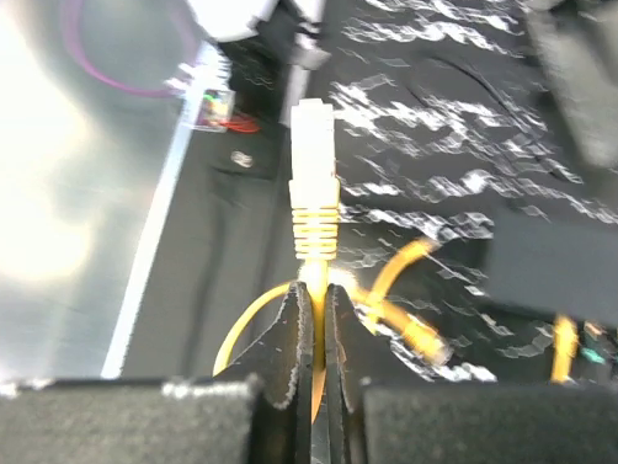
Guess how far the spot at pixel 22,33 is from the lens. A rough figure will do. Maybe 64 cm.
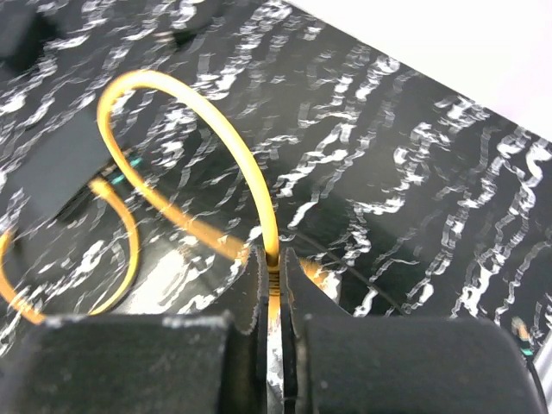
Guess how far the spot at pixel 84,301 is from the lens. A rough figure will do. Maybe 49 cm.
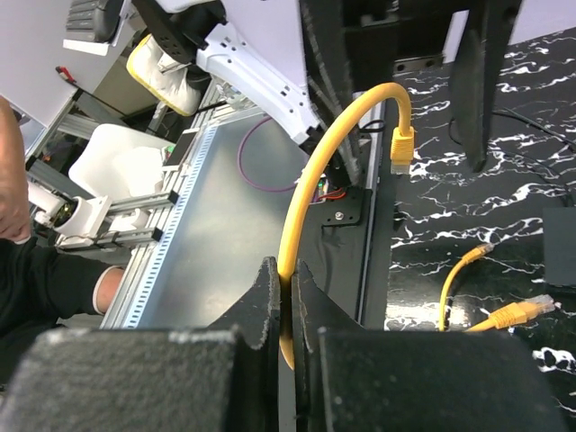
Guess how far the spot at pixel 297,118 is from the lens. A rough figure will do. Maybe 51 cm.
